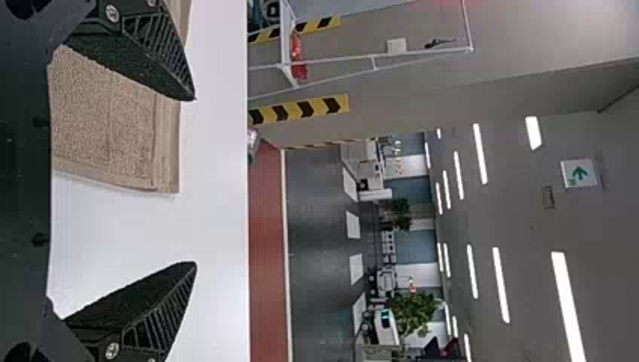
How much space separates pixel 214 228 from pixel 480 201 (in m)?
7.054

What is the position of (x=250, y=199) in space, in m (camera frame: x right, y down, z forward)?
(-0.565, 0.155, 2.519)

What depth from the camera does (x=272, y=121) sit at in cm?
239.4

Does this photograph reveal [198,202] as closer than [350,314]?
Yes

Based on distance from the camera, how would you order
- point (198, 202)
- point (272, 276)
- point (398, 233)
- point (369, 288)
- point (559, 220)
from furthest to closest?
point (398, 233)
point (369, 288)
point (559, 220)
point (272, 276)
point (198, 202)

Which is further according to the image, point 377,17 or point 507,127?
point 507,127

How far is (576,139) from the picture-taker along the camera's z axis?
9.619 feet

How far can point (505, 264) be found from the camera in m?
5.419

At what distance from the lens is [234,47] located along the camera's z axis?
60.0cm

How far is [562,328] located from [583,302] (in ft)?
2.379

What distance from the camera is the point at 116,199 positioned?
1.055 feet

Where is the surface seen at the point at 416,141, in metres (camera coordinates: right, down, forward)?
(3.898, -1.630, 13.824)

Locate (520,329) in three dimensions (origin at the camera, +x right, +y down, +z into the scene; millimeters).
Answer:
(2995, 2288, 4948)

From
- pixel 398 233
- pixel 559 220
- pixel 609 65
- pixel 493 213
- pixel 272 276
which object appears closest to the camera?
pixel 609 65

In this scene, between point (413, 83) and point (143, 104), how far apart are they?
2005 mm

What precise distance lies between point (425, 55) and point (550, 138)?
7.054 ft

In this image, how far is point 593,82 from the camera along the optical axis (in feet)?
6.829

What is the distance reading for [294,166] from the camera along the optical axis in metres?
3.728

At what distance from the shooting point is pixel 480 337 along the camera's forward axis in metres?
7.957

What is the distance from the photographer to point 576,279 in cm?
318.4

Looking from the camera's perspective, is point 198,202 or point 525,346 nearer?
point 198,202

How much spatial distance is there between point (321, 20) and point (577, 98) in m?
1.916

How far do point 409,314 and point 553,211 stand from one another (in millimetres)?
5999
